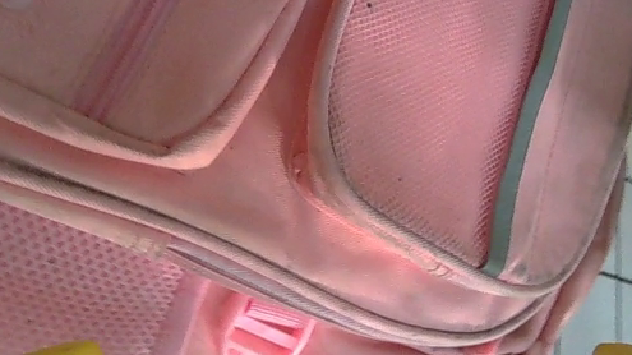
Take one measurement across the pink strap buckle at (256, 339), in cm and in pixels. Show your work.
True size ≈ 3.0 cm
Endpoints: (225, 329), (298, 353)
Apparent size = √((298 - 225)² + (353 - 329)²) = 77 px
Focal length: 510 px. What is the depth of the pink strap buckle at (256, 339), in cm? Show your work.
Distance = focal length × true size / apparent size = 510 × 3.0 / 77 = 19.9 cm
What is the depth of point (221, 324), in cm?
18.4
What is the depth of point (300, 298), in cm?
17.0
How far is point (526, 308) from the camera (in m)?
0.233
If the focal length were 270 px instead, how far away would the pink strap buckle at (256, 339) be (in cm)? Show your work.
Distance = focal length × true size / apparent size = 270 × 3.0 / 77 = 10.5 cm
